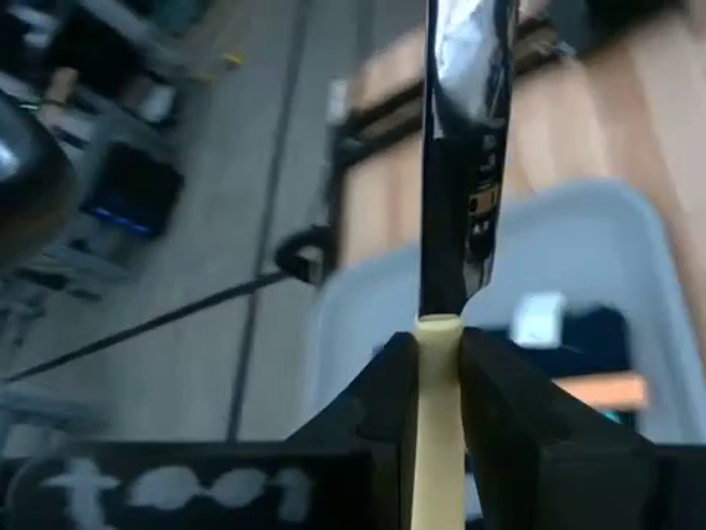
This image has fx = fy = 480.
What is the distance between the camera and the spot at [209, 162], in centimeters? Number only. 325.4
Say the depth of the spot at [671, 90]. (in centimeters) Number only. 37.1
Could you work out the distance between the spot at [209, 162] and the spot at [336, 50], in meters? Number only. 1.156
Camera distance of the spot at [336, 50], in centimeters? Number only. 265.6
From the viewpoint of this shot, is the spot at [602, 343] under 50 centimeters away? yes
